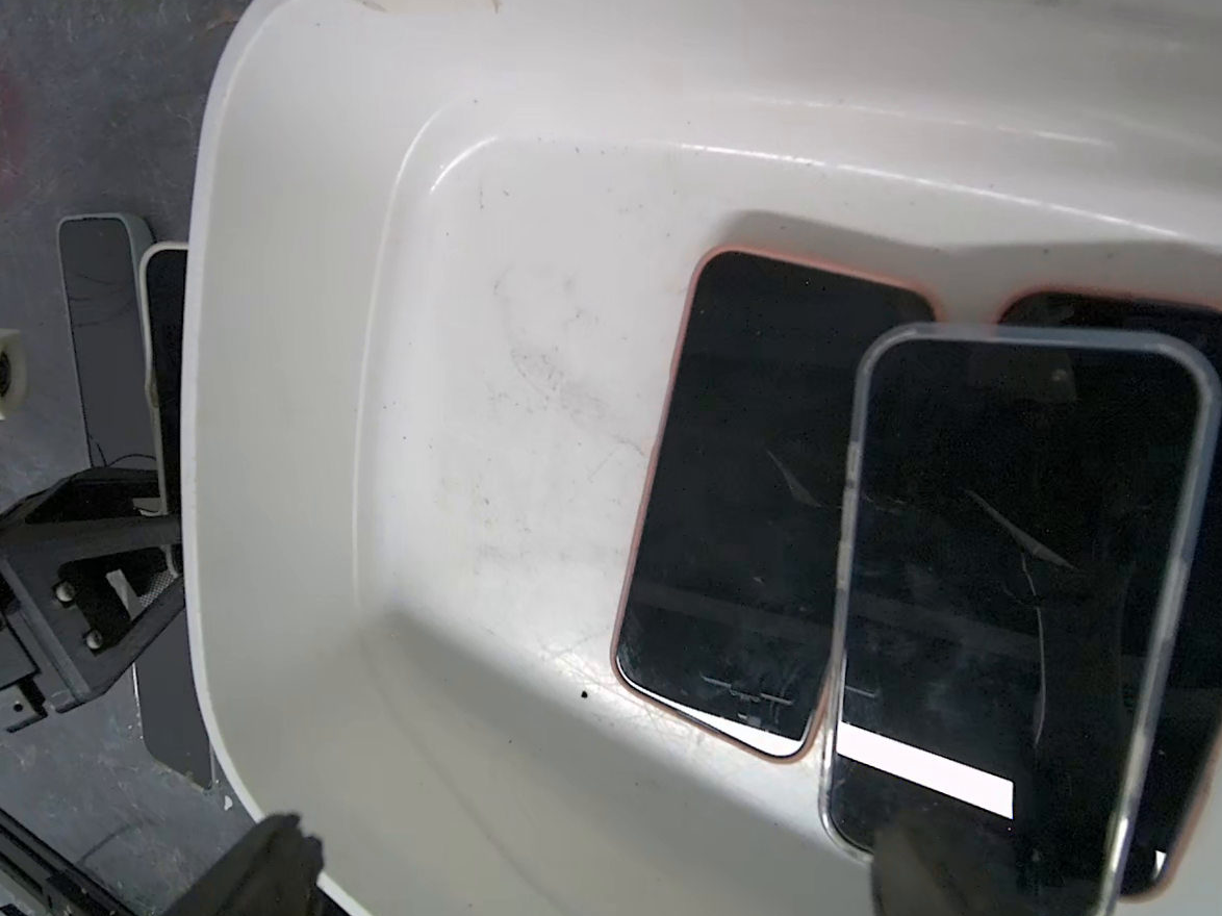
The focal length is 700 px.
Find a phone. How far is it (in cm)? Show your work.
Location: (723, 632)
Opposite edges: (690, 716), (821, 268)
Size in the image = √((821 - 690)² + (716 - 268)²) = 467 px
True size ≈ 14.4 cm
Distance = focal length · true size / size in the image = 700 · 14.4 / 467 = 21.6 cm
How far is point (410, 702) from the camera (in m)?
0.310
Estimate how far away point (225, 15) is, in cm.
31.0
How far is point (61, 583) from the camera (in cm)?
26.8
